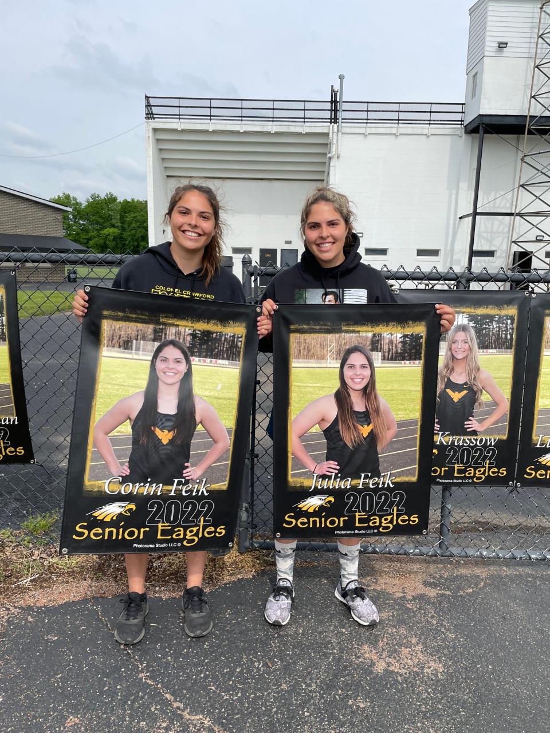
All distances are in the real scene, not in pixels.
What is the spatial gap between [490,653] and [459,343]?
162 centimetres

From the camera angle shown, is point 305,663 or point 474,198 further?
point 474,198

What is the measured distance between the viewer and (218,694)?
2041 millimetres

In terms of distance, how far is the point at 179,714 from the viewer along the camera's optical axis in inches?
76.5

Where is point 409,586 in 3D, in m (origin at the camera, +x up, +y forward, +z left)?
(-1.35, 2.81, -0.83)

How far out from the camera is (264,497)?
412 cm

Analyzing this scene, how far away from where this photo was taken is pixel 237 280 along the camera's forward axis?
2.56 meters

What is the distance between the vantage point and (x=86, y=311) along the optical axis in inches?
84.6

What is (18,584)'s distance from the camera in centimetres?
277

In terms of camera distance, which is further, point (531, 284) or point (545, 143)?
point (545, 143)

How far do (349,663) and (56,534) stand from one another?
2.19 metres

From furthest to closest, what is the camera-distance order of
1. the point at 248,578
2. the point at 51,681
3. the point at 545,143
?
the point at 545,143 → the point at 248,578 → the point at 51,681

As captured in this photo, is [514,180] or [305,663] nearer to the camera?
[305,663]

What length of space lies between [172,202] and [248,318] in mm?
736

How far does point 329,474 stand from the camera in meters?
2.41

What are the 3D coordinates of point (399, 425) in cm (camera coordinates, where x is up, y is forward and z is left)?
(-31, 243, -66)

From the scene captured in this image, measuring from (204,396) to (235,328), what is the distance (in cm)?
37

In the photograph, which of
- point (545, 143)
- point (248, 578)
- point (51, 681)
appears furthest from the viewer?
point (545, 143)

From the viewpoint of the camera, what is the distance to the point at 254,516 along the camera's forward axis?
3.65m

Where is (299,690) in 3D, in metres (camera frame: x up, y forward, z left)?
(-1.46, 2.06, -0.11)

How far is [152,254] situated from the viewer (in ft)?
8.00

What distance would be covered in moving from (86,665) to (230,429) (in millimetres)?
1290

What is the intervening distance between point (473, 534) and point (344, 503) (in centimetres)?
161
